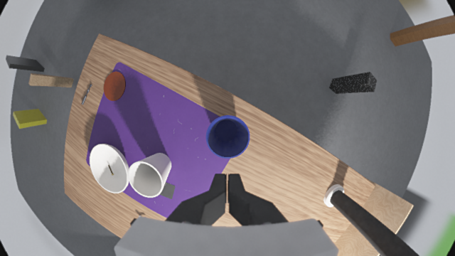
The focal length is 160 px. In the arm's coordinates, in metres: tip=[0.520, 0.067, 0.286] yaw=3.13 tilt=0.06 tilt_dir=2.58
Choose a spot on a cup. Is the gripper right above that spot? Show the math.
Cup: at (227, 136)
Where the gripper would land: (222, 132)
Error right in the image ≈ 0.015 m
Error up in the image ≈ -0.013 m
Image right, in the arm's axes = (cos(yaw), sin(yaw)) = (cos(3.13), sin(3.13)) = (-1.000, 0.012)
Image up, in the arm's axes = (-sin(yaw), cos(yaw)) = (-0.012, -1.000)
Move = error right × image right + error up × image up = 0.015 × (-1.000, 0.012) + (-0.013) × (-0.012, -1.000) = (-0.015, 0.013) m
Goal = tip + move = (0.520, 0.067) + (-0.015, 0.013) = (0.505, 0.080) m
Distance to move = √((-0.015)² + 0.013²) = 0.01985 m
Lined up (within 0.02 m)? 0.01985 < 0.02, so yes
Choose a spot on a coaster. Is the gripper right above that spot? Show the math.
Coaster: at (114, 86)
Where the gripper would land: (222, 132)
Error right in the image ≈ -0.325 m
Error up in the image ≈ 0.133 m
Image right, in the arm's axes = (cos(yaw), sin(yaw)) = (cos(3.13), sin(3.13)) = (-1.000, 0.012)
Image up, in the arm's axes = (-sin(yaw), cos(yaw)) = (-0.012, -1.000)
Move = error right × image right + error up × image up = -0.325 × (-1.000, 0.012) + 0.133 × (-0.012, -1.000) = (0.323, -0.137) m
Goal = tip + move = (0.520, 0.067) + (0.323, -0.137) = (0.843, -0.070) m
Distance to move = √(0.323² + (-0.137)²) = 0.351 m
Lined up (within 0.02 m)? 0.351 ≥ 0.02, so no
